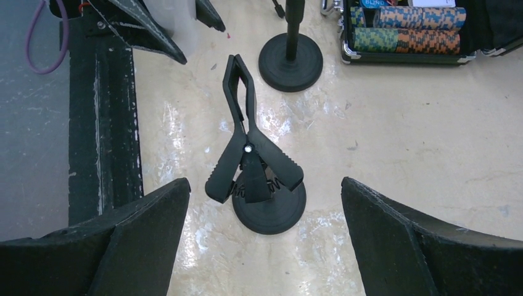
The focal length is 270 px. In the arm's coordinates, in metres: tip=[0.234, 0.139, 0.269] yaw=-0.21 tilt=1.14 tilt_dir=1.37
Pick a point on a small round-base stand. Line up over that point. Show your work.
Small round-base stand: pixel (269, 217)
Where the gripper would land: (263, 199)
Offset right in the picture ≈ 0.000 m
Offset up in the picture ≈ 0.012 m, ignoring height (the point only appears below the landing spot because of the viewpoint)
Picture right, in the arm's axes = (cos(yaw), sin(yaw)) = (cos(-0.21), sin(-0.21)) = (0.978, -0.208)
Picture up, in the arm's axes = (-sin(yaw), cos(yaw)) = (0.208, 0.978)
Move = offset right × picture right + offset up × picture up = 0.000 × (0.978, -0.208) + 0.012 × (0.208, 0.978) = (0.002, 0.012) m
New position = tip + move = (0.234, 0.139) + (0.002, 0.012) = (0.236, 0.151) m
Length of the move = √(0.002² + 0.012²) = 0.012 m
Already lined up (within 0.02 m)? 0.012 < 0.02, so yes
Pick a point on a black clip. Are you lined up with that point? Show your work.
Black clip: pixel (251, 152)
Where the gripper would land: (263, 199)
Offset right in the picture ≈ -0.006 m
Offset up in the picture ≈ 0.021 m
Picture right, in the arm's axes = (cos(yaw), sin(yaw)) = (cos(-0.21), sin(-0.21)) = (0.978, -0.208)
Picture up, in the arm's axes = (-sin(yaw), cos(yaw)) = (0.208, 0.978)
Move = offset right × picture right + offset up × picture up = -0.006 × (0.978, -0.208) + 0.021 × (0.208, 0.978) = (-0.001, 0.022) m
New position = tip + move = (0.234, 0.139) + (-0.001, 0.022) = (0.233, 0.161) m
Length of the move = √((-0.001)² + 0.022²) = 0.022 m
Lined up (within 0.02 m)? 0.022 ≥ 0.02, so no
